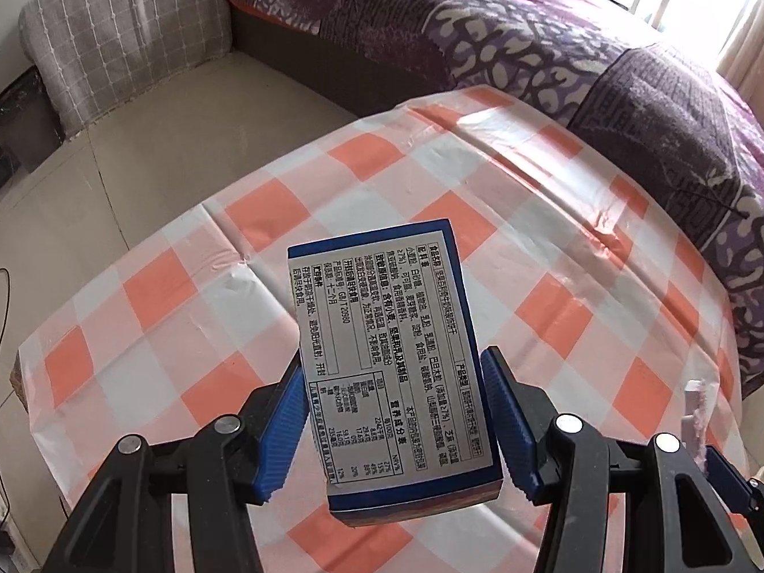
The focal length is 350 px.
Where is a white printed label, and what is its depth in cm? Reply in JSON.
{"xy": [397, 415], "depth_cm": 9.6}
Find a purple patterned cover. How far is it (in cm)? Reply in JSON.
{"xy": [457, 19], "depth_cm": 45.6}
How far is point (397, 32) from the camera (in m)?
0.526
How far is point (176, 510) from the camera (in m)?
0.152
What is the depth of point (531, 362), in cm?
24.0
